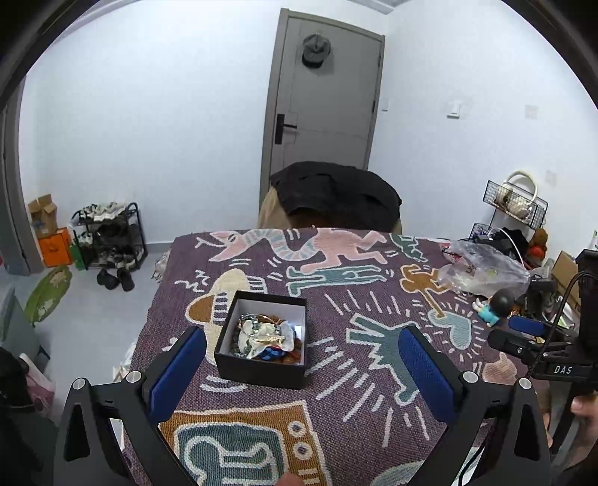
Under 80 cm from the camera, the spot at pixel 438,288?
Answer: Yep.
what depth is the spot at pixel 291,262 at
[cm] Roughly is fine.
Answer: 51 cm.
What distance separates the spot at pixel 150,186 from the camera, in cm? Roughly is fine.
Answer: 143 cm.
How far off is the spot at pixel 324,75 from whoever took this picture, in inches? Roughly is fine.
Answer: 51 in.
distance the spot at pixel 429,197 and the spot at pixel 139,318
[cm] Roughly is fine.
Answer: 191 cm.
